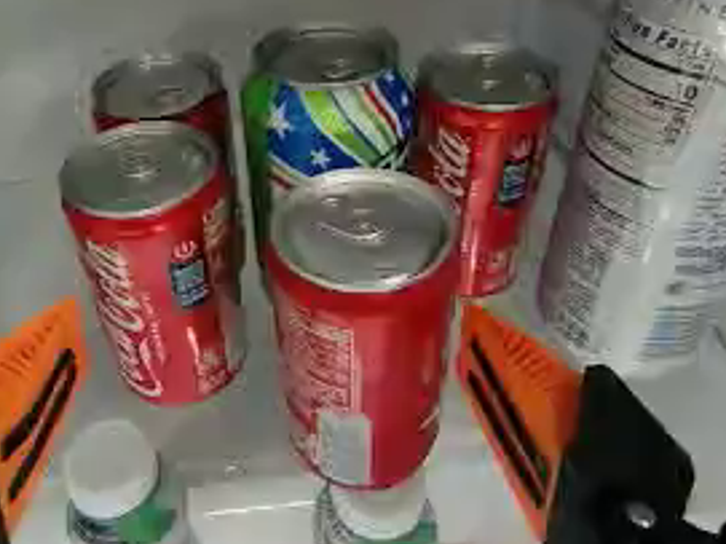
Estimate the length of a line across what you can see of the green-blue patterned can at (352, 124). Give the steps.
Actual size ≈ 6.1 cm
Opposite edges: (248, 136), (413, 117)
Apparent size = sqrt((413 - 248)^2 + (136 - 117)^2) = 166 px
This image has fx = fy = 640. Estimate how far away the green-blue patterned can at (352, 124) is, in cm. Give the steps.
Depth = focal length * actual size / apparent size = 640 * 6.1 / 166 = 23.5 cm
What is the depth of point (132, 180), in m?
0.216
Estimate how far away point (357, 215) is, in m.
0.192
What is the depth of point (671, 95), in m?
0.185
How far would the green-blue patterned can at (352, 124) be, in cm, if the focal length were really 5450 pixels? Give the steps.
Depth = focal length * actual size / apparent size = 5450 * 6.1 / 166 = 200.3 cm
